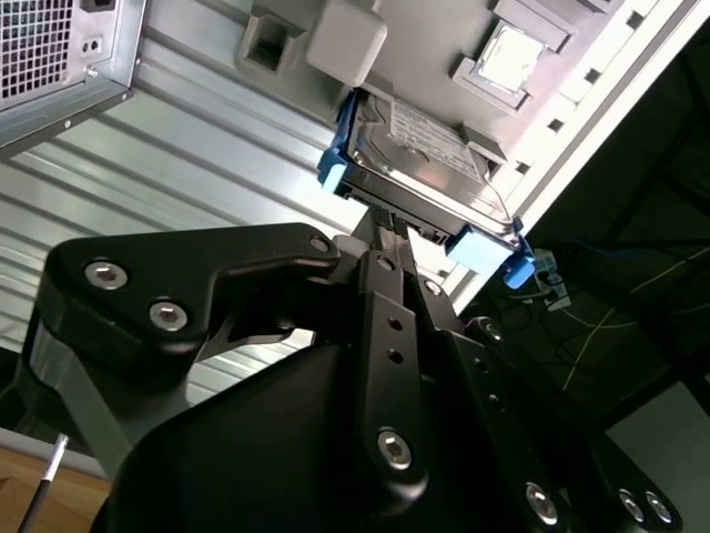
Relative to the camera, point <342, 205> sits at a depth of 0.384 metres.
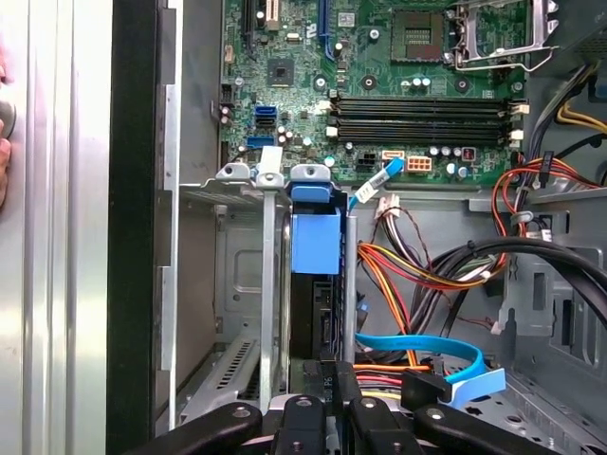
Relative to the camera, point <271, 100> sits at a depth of 0.306 metres.
